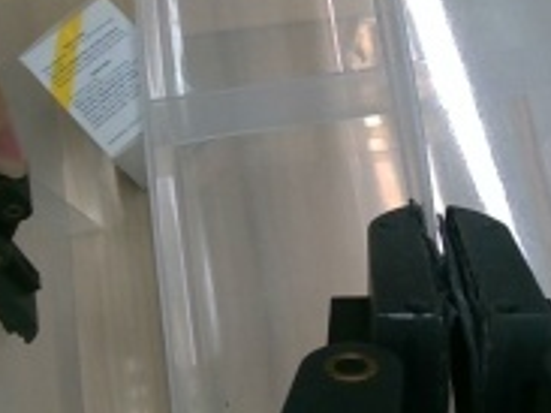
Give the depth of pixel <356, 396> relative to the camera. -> 66 millimeters or so.
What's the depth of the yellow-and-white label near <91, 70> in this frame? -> The depth is 284 millimeters.
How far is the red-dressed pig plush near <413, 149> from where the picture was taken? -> I'd need a view that shows the red-dressed pig plush, and this one doesn't.
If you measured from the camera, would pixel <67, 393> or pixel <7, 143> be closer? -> Pretty sure it's pixel <7, 143>.
